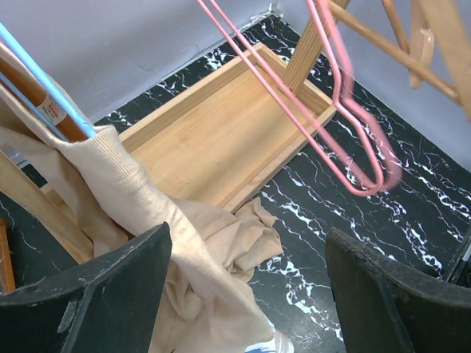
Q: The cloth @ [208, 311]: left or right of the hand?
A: Left.
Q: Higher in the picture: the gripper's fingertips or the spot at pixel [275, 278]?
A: The gripper's fingertips.
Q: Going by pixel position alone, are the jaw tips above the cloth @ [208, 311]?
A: Yes.
